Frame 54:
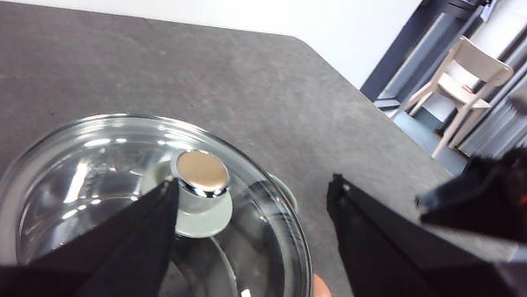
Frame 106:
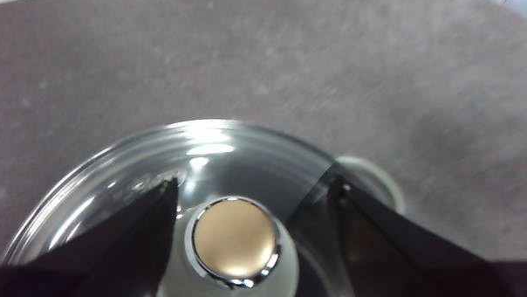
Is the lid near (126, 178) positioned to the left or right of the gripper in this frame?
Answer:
left
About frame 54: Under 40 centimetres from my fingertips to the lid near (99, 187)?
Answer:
yes
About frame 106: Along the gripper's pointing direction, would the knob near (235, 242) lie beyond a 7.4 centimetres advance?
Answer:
no
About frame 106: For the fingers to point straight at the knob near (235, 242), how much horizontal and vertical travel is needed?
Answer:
left: 0.9 centimetres, then down: 5.3 centimetres
